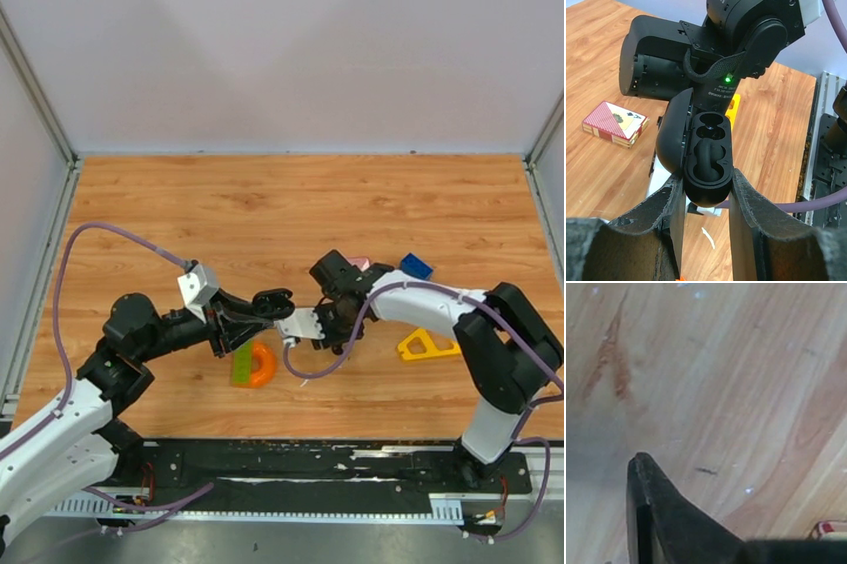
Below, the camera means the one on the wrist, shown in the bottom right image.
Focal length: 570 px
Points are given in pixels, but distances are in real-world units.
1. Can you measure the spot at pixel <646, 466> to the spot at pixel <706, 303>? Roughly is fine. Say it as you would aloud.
four centimetres
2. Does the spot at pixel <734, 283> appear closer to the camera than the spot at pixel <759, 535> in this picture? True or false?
true
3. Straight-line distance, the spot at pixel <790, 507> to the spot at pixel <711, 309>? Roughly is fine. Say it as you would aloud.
eight centimetres
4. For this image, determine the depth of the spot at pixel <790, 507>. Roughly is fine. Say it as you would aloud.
nineteen centimetres
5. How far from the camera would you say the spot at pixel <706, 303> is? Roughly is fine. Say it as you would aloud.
thirteen centimetres
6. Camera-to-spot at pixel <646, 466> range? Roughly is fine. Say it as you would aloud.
thirteen centimetres
